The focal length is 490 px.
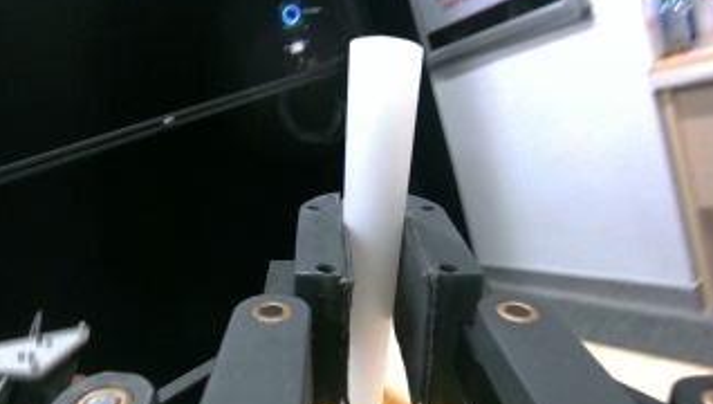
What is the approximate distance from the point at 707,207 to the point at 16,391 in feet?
5.16

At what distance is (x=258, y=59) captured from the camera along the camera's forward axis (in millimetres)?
1412

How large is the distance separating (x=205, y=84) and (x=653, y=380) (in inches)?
47.21

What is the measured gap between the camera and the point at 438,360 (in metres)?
0.08

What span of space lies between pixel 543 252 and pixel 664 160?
507 millimetres

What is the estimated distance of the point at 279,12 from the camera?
1.45m

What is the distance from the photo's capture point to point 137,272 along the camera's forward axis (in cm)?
122.3

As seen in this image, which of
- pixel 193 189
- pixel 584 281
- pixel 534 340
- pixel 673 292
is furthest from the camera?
pixel 584 281

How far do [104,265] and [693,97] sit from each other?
1.53 m

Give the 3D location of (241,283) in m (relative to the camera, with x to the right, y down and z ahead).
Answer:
(-0.336, 0.237, 1.397)

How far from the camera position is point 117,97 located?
118.4 cm

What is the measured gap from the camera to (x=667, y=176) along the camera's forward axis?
137.4cm

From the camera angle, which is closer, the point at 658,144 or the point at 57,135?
the point at 57,135

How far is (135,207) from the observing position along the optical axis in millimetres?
1218

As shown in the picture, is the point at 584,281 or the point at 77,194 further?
the point at 584,281

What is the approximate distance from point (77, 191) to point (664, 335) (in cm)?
158.8

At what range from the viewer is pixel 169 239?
1270 millimetres

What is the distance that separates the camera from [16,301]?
1.07 metres

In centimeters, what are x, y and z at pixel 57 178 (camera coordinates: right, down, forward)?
(-71.0, -5.6, 110.9)

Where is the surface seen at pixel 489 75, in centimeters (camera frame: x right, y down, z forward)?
(43.2, -41.3, 161.7)

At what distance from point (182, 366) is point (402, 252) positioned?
1366mm

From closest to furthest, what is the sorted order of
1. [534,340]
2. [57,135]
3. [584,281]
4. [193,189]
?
[534,340], [57,135], [193,189], [584,281]

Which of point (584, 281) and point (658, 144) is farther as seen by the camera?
point (584, 281)
